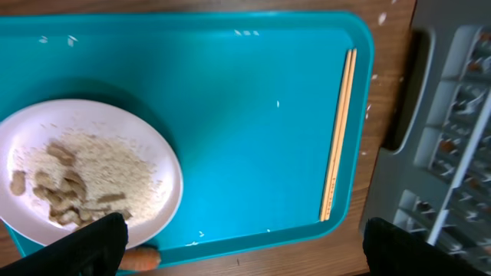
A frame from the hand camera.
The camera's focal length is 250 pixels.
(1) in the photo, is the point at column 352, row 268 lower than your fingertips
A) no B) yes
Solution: B)
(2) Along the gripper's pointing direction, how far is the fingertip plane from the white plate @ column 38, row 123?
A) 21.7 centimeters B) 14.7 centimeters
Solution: B)
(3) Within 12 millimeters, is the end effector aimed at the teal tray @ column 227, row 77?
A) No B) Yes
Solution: A)
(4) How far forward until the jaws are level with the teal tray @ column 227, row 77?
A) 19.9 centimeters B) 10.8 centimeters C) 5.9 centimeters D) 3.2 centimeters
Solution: A)
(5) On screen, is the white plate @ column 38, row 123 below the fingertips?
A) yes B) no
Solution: B)
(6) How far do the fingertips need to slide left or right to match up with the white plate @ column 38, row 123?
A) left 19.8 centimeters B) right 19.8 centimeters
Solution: A)
